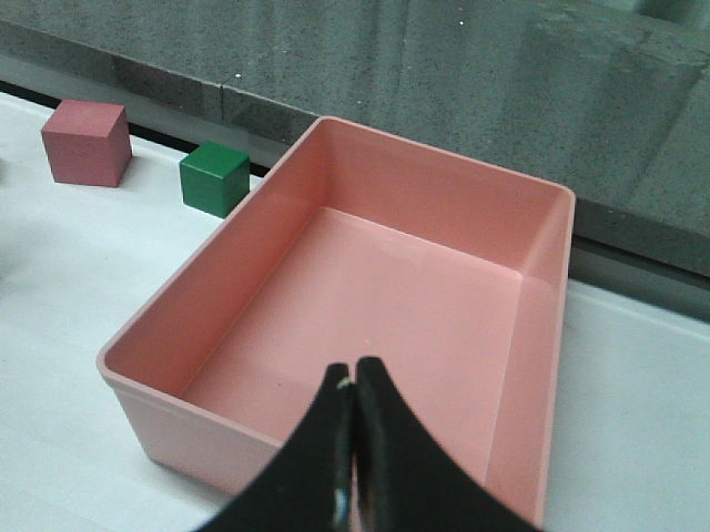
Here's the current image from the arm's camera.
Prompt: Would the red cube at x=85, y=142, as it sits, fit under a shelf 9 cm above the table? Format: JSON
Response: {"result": true}

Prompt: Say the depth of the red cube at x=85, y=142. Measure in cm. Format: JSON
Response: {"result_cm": 51.4}

